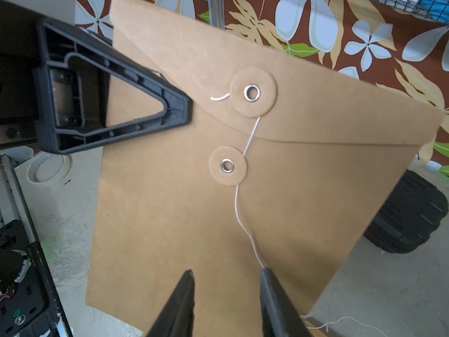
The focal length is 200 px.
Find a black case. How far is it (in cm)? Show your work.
Position in the image: (413, 210)
Endpoints: (386, 251), (432, 184)
Span in the image = √((432 - 386)² + (251 - 184)²) = 81 px
Real span ≈ 14.3 cm
Depth = focal length · real span / span in the image = 200 · 14.3 / 81 = 35.3 cm
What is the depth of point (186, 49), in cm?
10.7
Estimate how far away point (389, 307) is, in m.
0.336
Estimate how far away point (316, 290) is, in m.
0.131
